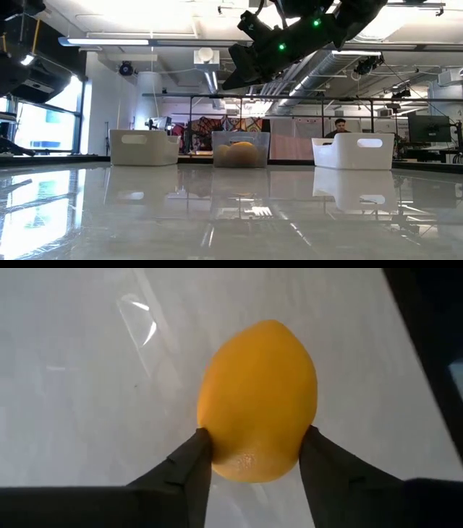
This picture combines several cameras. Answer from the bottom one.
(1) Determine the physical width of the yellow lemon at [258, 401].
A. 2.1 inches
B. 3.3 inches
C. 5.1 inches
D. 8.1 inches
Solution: A. 2.1 inches
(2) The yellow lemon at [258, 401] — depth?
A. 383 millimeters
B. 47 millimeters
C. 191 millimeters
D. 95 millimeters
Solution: D. 95 millimeters
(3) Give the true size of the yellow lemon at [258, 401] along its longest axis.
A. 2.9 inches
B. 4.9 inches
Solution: A. 2.9 inches
